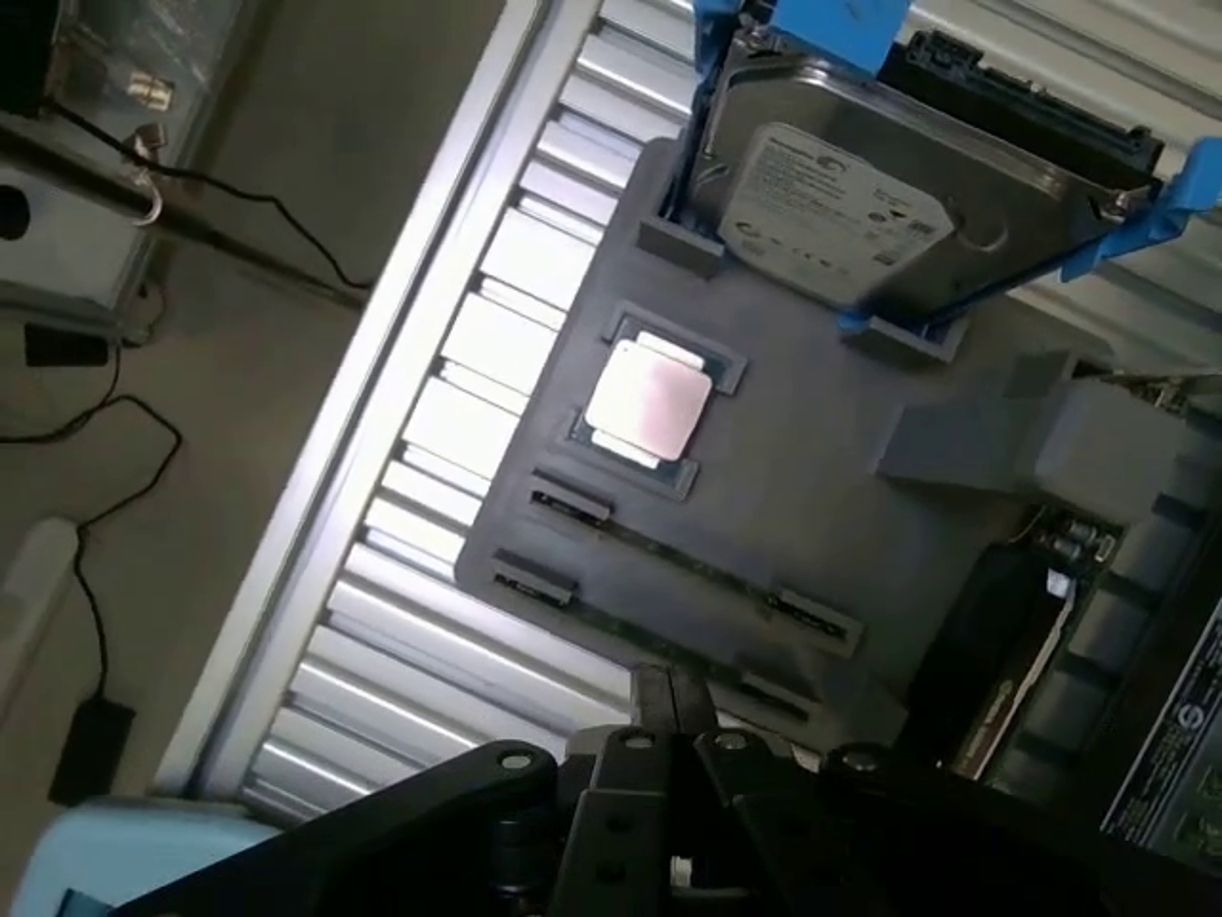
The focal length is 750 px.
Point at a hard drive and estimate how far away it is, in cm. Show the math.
Location: (902, 195)
Endpoints: (716, 89), (1066, 255)
Size in the image = √((1066 - 716)² + (255 - 89)²) = 387 px
Real size ≈ 10.0 cm
Depth = focal length · real size / size in the image = 750 · 10.0 / 387 = 19.4 cm
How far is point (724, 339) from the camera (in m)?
0.310
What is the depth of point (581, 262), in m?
0.319
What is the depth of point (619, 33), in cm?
32.1
